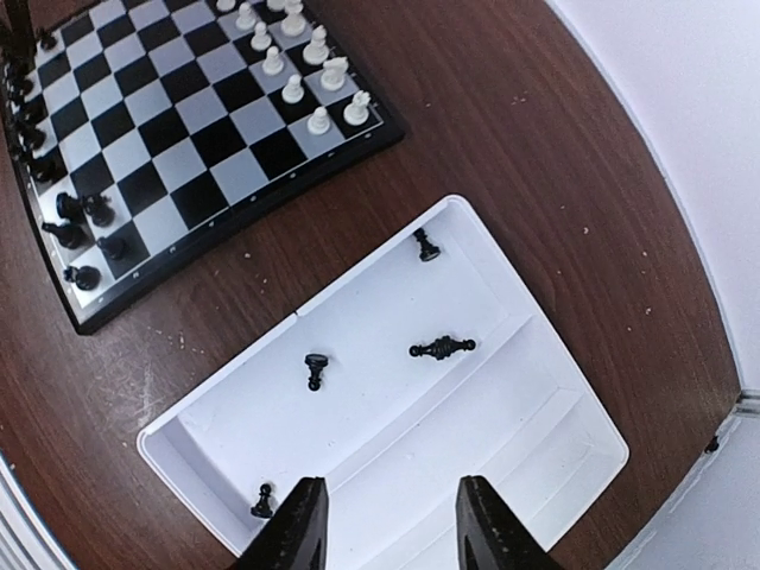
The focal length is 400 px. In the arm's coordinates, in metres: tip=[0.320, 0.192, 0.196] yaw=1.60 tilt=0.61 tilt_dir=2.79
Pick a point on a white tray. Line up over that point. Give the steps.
White tray: pixel (397, 424)
Spot straight below the gripper: (326, 400)
Error right in the image ~ 0.049 m
Error up in the image ~ -0.019 m
Image right, in the arm's axes = (cos(yaw), sin(yaw)) = (cos(1.60), sin(1.60)) = (-0.029, 1.000)
Image up, in the arm's axes = (-sin(yaw), cos(yaw)) = (-1.000, -0.029)
Move = error right * image right + error up * image up = 0.049 * (-0.029, 1.000) + (-0.019) * (-1.000, -0.029) = (0.018, 0.050) m
New position = tip + move = (0.320, 0.192) + (0.018, 0.050) = (0.338, 0.242) m
Distance to move = sqrt(0.018**2 + 0.050**2) = 0.053 m
Already lined up (within 0.02 m)? 0.053 >= 0.02, so no
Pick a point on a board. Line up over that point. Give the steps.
Board: pixel (168, 121)
Spot straight below the gripper: (326, 400)
Error right in the image ~ -0.122 m
Error up in the image ~ 0.196 m
Image right, in the arm's axes = (cos(yaw), sin(yaw)) = (cos(1.60), sin(1.60)) = (-0.029, 1.000)
Image up, in the arm's axes = (-sin(yaw), cos(yaw)) = (-1.000, -0.029)
Move = error right * image right + error up * image up = -0.122 * (-0.029, 1.000) + 0.196 * (-1.000, -0.029) = (-0.192, -0.128) m
New position = tip + move = (0.320, 0.192) + (-0.192, -0.128) = (0.128, 0.064) m
Distance to move = sqrt((-0.192)**2 + (-0.128)**2) = 0.231 m
Already lined up (within 0.02 m)? 0.231 >= 0.02, so no
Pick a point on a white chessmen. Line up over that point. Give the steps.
White chessmen: pixel (315, 52)
Spot straight below the gripper: (326, 400)
Error right in the image ~ -0.017 m
Error up in the image ~ 0.256 m
Image right, in the arm's axes = (cos(yaw), sin(yaw)) = (cos(1.60), sin(1.60)) = (-0.029, 1.000)
Image up, in the arm's axes = (-sin(yaw), cos(yaw)) = (-1.000, -0.029)
Move = error right * image right + error up * image up = -0.017 * (-0.029, 1.000) + 0.256 * (-1.000, -0.029) = (-0.256, -0.024) m
New position = tip + move = (0.320, 0.192) + (-0.256, -0.024) = (0.064, 0.168) m
Distance to move = sqrt((-0.256)**2 + (-0.024)**2) = 0.257 m
Already lined up (within 0.02 m)? 0.257 >= 0.02, so no
